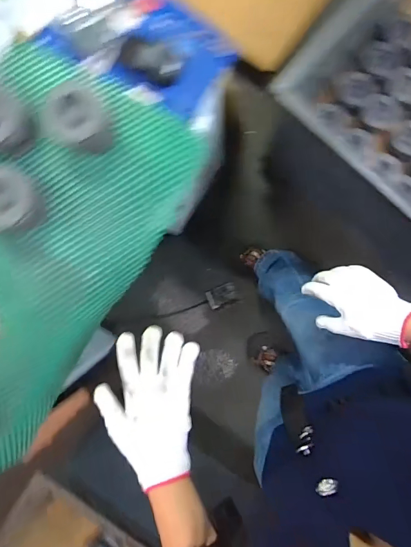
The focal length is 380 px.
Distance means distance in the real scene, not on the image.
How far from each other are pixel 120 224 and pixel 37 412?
0.368 meters

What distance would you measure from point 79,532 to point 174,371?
101.8cm

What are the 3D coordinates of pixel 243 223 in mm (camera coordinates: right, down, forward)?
(140, -182, 1388)

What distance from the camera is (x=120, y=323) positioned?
1385 mm

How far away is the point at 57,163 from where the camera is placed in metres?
0.630

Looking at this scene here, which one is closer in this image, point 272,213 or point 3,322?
point 3,322

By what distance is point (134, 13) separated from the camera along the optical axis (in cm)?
63.2

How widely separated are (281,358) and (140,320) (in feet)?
1.737

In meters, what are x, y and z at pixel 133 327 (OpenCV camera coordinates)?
(-0.265, 0.199, 1.404)

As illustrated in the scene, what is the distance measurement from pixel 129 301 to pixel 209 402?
0.487 m

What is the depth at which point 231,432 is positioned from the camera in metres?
1.410

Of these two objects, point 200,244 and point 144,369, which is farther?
point 200,244

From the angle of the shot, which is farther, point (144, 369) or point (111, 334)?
point (111, 334)

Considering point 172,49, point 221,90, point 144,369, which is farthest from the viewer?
point 221,90

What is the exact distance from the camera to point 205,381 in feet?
4.767

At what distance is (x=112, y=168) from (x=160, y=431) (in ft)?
1.414

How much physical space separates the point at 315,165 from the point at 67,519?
1303mm

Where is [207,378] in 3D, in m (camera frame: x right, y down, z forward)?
(0.006, 0.399, 1.452)

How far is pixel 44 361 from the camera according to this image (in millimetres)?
662

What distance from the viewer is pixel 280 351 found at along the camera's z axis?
4.503ft

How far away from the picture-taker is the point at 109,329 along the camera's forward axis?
1.366 meters

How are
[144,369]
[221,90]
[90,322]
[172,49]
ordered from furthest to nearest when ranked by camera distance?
[221,90]
[90,322]
[172,49]
[144,369]

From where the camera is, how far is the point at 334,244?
1.113 metres
